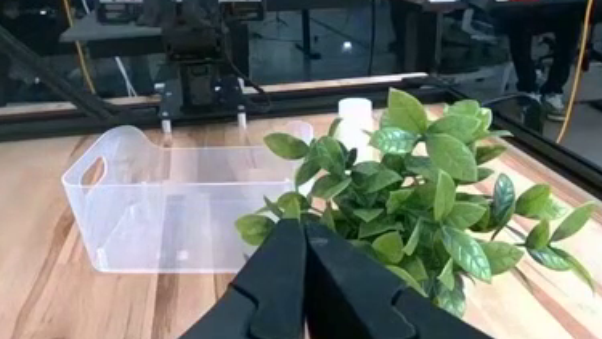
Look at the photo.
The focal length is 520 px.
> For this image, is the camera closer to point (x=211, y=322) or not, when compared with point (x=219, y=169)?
Yes.
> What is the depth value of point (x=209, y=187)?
392 millimeters.
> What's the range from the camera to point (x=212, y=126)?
733 millimeters.
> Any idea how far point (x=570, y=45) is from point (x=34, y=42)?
3060 millimeters.
